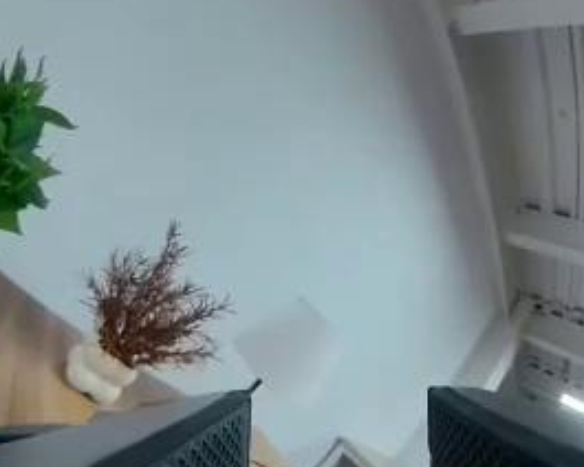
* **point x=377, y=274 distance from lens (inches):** 67
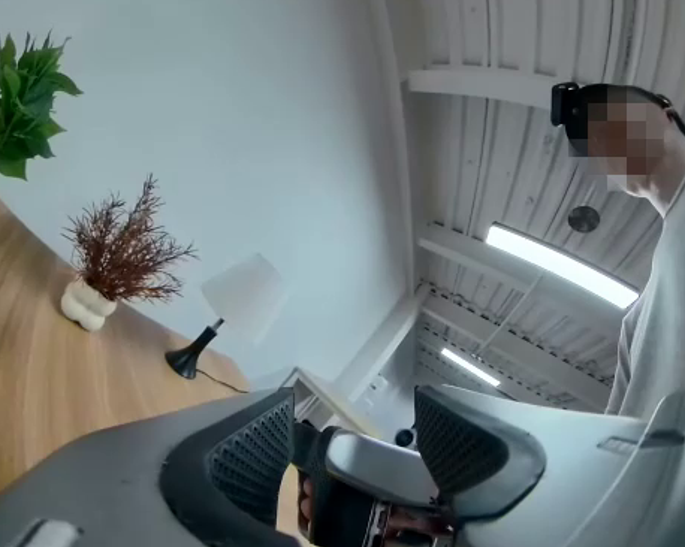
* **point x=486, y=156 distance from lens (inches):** 60
